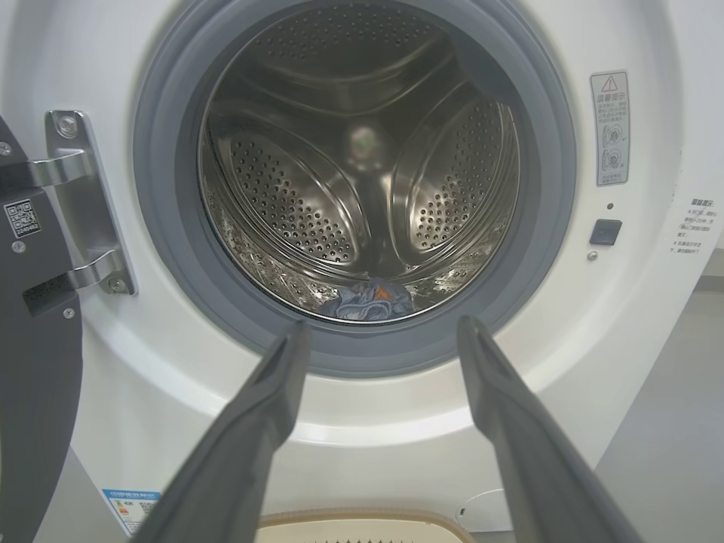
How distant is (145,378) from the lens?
13.22 inches

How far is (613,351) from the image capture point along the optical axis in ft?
1.065

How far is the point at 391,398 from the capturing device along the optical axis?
0.377 metres

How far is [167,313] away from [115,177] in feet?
0.383

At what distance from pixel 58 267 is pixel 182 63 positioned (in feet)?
0.498

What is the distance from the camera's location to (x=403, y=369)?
0.359 m

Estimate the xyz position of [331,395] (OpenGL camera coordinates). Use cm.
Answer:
(-3.0, -12.4, -37.5)

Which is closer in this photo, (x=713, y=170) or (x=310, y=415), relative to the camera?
(x=713, y=170)

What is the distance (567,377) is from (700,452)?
526 millimetres

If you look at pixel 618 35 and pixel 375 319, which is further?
pixel 375 319

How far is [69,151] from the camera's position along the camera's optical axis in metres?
0.250

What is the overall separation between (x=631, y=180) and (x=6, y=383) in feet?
1.435

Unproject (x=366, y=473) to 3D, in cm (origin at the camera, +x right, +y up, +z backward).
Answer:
(0.5, -21.9, -40.4)

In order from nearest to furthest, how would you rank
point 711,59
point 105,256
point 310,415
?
point 711,59
point 105,256
point 310,415

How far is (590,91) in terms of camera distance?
23.7cm

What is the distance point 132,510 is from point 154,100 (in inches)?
17.47

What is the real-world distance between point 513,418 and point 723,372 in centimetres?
108.9

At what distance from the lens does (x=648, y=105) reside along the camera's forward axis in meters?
0.237

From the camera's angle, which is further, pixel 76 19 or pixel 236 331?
pixel 236 331

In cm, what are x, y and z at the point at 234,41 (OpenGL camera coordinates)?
(-7.7, 14.0, -22.5)

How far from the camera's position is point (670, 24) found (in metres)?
0.201

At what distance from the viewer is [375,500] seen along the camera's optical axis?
431mm

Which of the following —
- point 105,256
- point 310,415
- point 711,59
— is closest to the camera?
point 711,59
